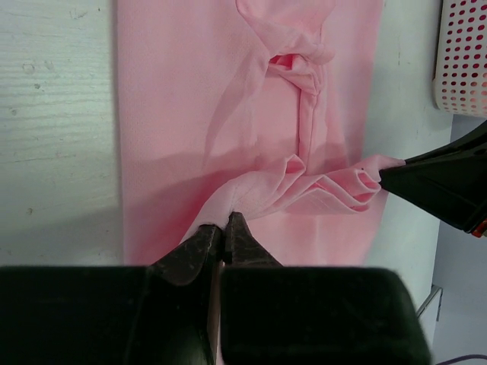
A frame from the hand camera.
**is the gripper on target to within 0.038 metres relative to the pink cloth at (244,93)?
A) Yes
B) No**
A

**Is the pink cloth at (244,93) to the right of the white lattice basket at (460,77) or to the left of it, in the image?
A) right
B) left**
B

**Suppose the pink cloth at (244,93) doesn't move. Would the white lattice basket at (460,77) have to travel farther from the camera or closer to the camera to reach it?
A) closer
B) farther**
A

